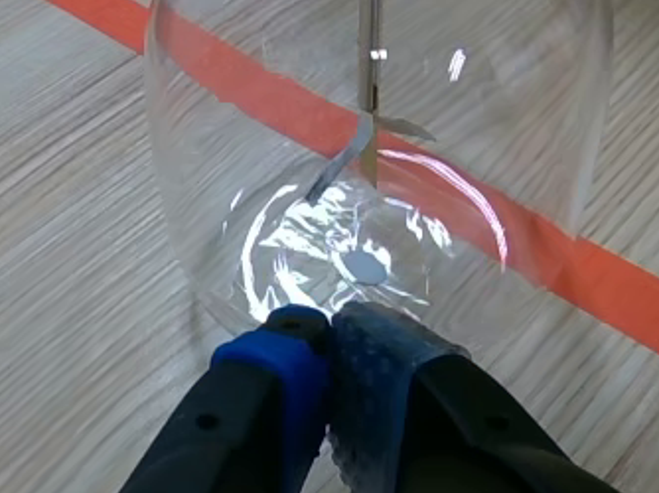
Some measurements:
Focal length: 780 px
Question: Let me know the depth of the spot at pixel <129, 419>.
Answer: ~0.173 meters

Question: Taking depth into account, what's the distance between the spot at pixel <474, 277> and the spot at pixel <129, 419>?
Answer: ~0.084 meters

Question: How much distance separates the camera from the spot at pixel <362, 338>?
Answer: ~0.115 meters

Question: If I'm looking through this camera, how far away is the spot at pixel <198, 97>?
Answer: ~0.145 meters

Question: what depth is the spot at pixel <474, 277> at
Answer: ~0.172 meters

